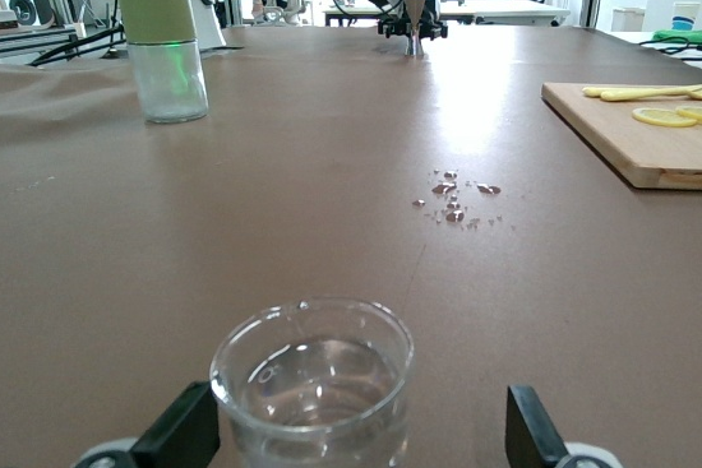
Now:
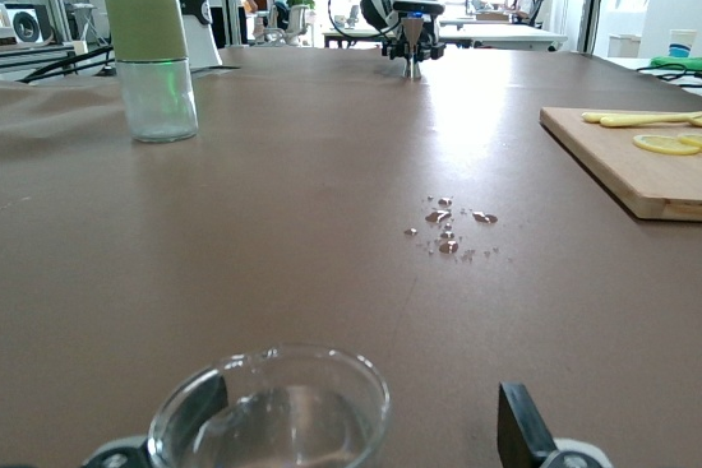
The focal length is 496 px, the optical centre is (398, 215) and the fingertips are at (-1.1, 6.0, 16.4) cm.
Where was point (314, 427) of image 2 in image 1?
[347, 370]
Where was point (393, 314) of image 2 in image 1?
[405, 276]
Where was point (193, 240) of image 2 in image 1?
[212, 215]
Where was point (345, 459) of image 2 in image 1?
[377, 397]
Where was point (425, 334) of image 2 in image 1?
[435, 293]
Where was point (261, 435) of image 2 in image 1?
[300, 376]
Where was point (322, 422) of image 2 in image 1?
[353, 366]
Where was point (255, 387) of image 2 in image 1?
[292, 334]
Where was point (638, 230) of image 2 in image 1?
[635, 198]
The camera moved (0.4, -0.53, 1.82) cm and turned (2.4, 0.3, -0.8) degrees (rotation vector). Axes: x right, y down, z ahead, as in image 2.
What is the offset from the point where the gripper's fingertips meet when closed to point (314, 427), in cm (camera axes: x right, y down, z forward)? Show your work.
In image 1: (347, 370)
Lens distortion: small
Without the rotation = (347, 370) rotated by (-2.4, -0.3, 0.8) degrees = (341, 392)
Disparity in y = 392 − 427 = -35 px
Pixels from centre = 392 − 215 = 177 px
Depth = (focal length × move down − pixels from centre × move ahead) ÷ disparity = (496 × (-0.53) − 177 × 1.82) ÷ (-35) = (-262.88 − 322.14) ÷ (-35) = -585.02 ÷ (-35) = 16.7 cm
Right of the camera = (x − centre x) × depth ÷ focal length = (314 − 398) × 16.7 ÷ 496 = -2.8 cm
Down from the camera = (y − centre y) × depth ÷ focal length = (427 − 215) × 16.7 ÷ 496 = 7.1 cm
Offset = (right, down, depth) − fingertips = (-2.8, 7.1, 16.7) − (-1.1, 6.0, 16.4) = (-1.7, 1.1, 0.3) cm
Would the fingertips close on that exact spot? maybe
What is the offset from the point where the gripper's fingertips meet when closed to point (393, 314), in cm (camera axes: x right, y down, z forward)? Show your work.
In image 1: (405, 276)
Lens distortion: small
Without the rotation = (405, 276) rotated by (-2.4, -0.3, 0.8) degrees = (401, 297)
Disparity in y = 297 − 314 = -17 px
Pixels from centre = 297 − 215 = 82 px
Depth = (focal length × move down − pixels from centre × move ahead) ÷ disparity = (496 × (-0.53) − 82 × 1.82) ÷ (-17) = (-262.88 − 149.24) ÷ (-17) = -412.12 ÷ (-17) = 24.2 cm
Right of the camera = (x − centre x) × depth ÷ focal length = (393 − 398) × 24.2 ÷ 496 = -0.2 cm
Down from the camera = (y − centre y) × depth ÷ focal length = (314 − 215) × 24.2 ÷ 496 = 4.8 cm
Offset = (right, down, depth) − fingertips = (-0.2, 4.8, 24.2) − (-1.1, 6.0, 16.4) = (0.9, -1.2, 7.8) cm
Would the fingertips close on that exact spot? no
